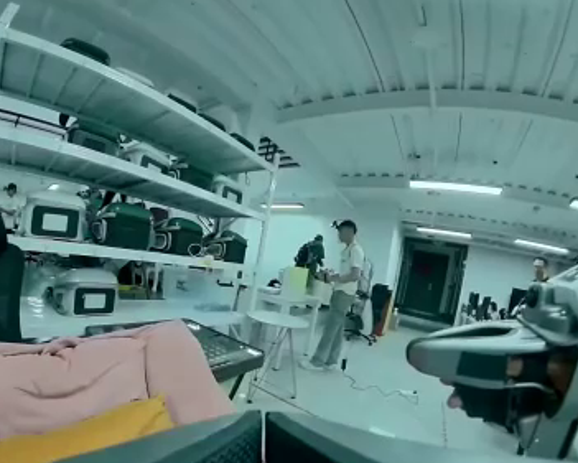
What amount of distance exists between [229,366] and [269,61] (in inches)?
102.58

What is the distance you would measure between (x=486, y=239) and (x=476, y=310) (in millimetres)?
1965

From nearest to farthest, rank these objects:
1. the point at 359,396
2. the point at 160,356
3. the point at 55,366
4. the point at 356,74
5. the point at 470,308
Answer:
the point at 55,366, the point at 160,356, the point at 359,396, the point at 356,74, the point at 470,308

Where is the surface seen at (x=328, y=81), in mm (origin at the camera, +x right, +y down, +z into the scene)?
(414, -1538, 2467)

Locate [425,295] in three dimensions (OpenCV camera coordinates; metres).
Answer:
(3.202, 1.367, 5.325)

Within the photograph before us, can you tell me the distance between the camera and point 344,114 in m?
2.614

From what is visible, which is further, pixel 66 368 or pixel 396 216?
pixel 396 216

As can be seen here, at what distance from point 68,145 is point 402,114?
3.004 m

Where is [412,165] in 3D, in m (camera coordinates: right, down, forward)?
(1.901, -1.068, 3.772)

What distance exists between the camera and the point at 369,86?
2.409 meters

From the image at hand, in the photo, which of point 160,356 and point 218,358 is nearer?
point 160,356

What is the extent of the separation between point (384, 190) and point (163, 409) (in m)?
4.679

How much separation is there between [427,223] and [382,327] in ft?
8.622

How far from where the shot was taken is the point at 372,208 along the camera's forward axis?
17.386 ft

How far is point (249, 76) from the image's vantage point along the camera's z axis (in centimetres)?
250.6

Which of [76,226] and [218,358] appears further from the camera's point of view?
[76,226]

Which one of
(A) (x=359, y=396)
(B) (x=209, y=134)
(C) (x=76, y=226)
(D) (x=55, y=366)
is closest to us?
(D) (x=55, y=366)

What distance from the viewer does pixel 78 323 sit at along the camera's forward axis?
887mm

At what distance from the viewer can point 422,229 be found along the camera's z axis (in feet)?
17.806

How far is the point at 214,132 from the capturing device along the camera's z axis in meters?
1.600

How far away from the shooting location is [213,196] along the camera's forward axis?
1.603m

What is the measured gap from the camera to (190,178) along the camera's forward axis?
166.4 centimetres

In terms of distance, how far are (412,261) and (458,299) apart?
53.80 inches
